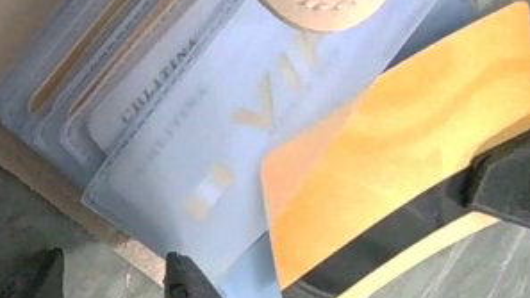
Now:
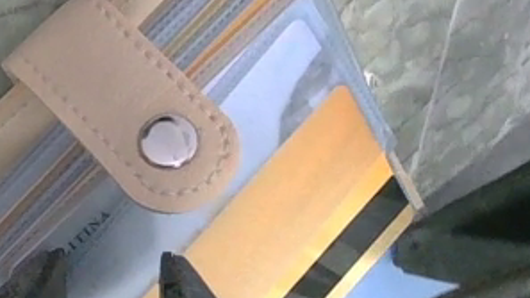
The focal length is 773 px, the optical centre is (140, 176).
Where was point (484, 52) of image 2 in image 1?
out of view
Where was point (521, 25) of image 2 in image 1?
out of view
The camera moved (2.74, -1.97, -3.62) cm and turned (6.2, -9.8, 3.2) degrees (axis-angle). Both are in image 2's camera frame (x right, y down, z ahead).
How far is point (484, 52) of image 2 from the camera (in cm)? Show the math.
Match in image 1: out of view, so can't triangulate
Estimated depth ≈ 22.3 cm
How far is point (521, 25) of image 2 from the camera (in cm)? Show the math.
Match in image 1: out of view, so can't triangulate
Estimated depth ≈ 22.8 cm
